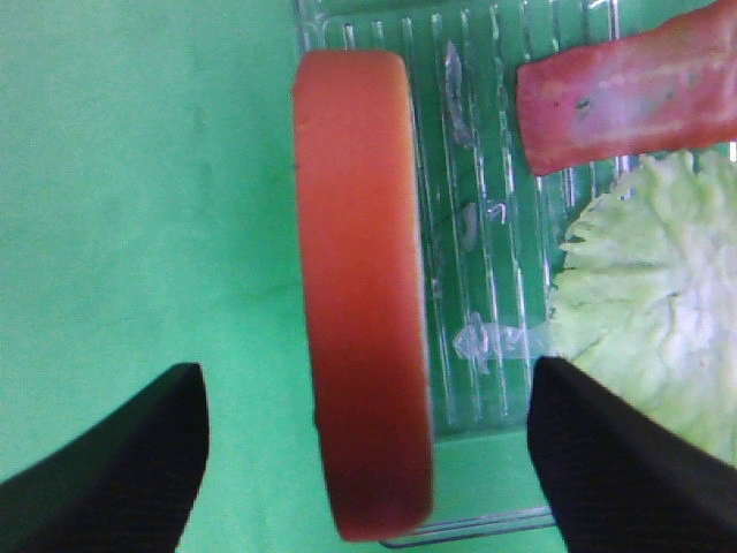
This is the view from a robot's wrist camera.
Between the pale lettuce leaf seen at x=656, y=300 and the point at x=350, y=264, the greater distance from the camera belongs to the pale lettuce leaf seen at x=656, y=300.
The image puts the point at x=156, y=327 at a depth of 22.4 centimetres.
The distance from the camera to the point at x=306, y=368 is 23.0 centimetres.
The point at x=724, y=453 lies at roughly 19.1 centimetres from the camera.
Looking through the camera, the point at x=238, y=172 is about 21.6 centimetres away.
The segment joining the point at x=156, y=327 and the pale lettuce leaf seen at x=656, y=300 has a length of 19.1 centimetres.
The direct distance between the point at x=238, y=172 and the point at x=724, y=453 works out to 19.5 centimetres.
